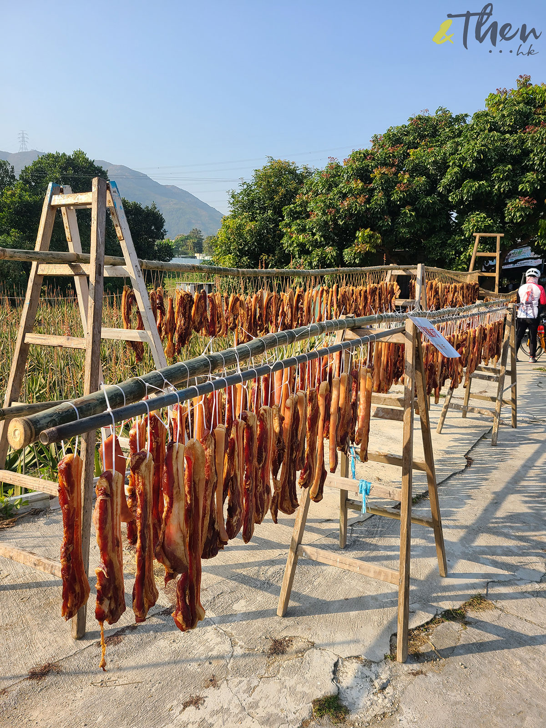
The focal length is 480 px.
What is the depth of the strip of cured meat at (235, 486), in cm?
148.0
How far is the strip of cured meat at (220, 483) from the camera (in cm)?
138.5
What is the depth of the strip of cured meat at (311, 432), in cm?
190.2
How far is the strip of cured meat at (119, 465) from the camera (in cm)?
121.4
